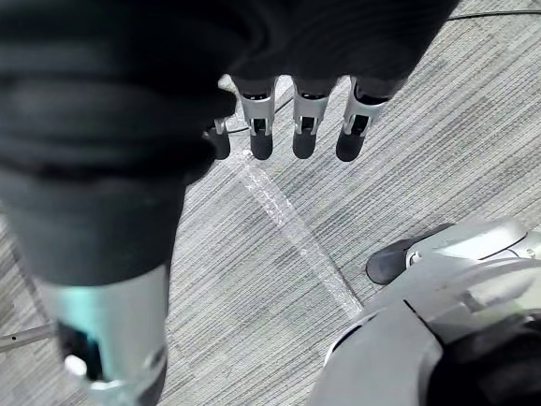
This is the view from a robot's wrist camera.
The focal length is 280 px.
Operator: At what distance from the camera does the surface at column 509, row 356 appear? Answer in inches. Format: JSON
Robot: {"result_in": 4.2}
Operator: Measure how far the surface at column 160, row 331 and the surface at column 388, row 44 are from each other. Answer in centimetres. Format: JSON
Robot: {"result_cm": 9.4}
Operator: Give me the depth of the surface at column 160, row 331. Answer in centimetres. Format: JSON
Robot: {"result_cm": 6.9}
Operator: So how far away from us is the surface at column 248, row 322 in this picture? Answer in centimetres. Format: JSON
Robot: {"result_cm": 63.3}
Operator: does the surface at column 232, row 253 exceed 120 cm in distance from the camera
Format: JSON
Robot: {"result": false}
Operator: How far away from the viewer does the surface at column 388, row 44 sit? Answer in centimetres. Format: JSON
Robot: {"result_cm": 7.5}
